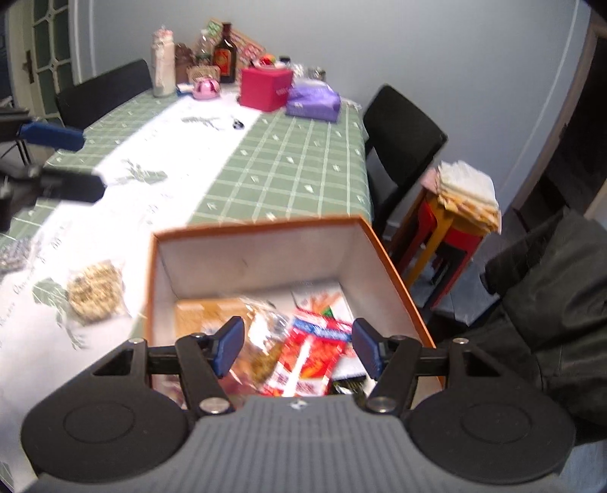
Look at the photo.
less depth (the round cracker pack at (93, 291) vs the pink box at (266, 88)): The round cracker pack
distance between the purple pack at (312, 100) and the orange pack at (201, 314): 67.1cm
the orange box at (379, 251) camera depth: 26.7cm
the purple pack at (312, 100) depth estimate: 70.2cm
